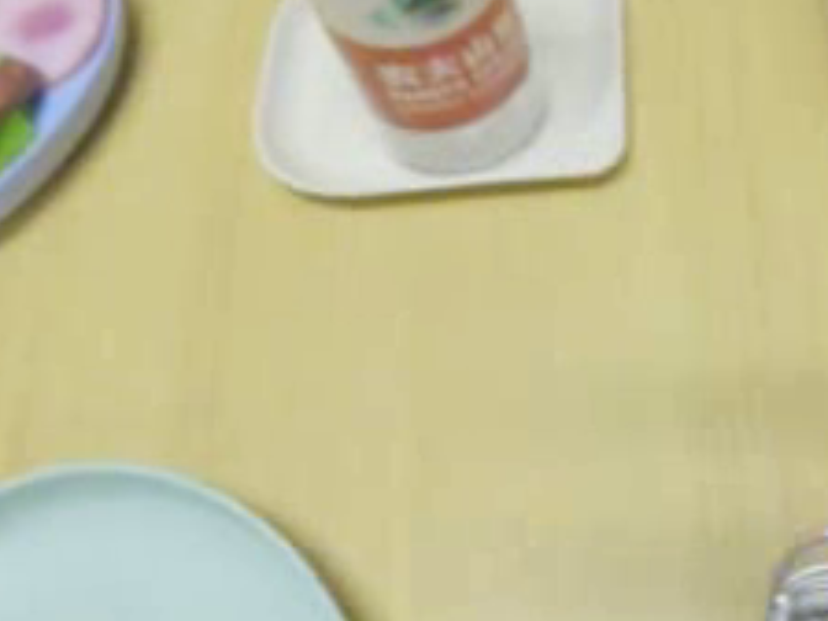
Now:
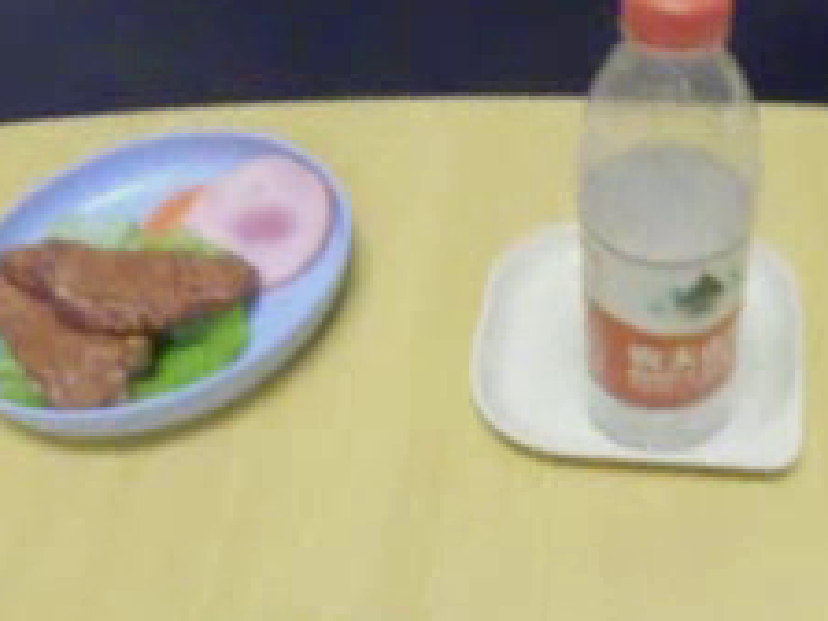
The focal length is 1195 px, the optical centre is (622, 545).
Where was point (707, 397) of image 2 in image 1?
[501, 106]
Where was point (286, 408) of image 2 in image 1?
[73, 206]
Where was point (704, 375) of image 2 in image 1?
[482, 82]
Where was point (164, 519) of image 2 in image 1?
out of view
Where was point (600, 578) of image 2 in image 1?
[410, 329]
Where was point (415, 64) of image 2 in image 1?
out of view
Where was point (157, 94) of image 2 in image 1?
out of view
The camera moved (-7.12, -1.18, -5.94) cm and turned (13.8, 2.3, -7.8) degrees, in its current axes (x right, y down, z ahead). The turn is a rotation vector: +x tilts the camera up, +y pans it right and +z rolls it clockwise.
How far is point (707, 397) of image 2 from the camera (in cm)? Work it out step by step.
Same point in image 1: (501, 106)
Lens distortion: too large to triangulate
Depth by eye ≈ 45.3 cm
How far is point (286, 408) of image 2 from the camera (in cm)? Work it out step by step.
Same point in image 1: (73, 206)
Lens distortion: too large to triangulate
Depth by eye ≈ 49.6 cm
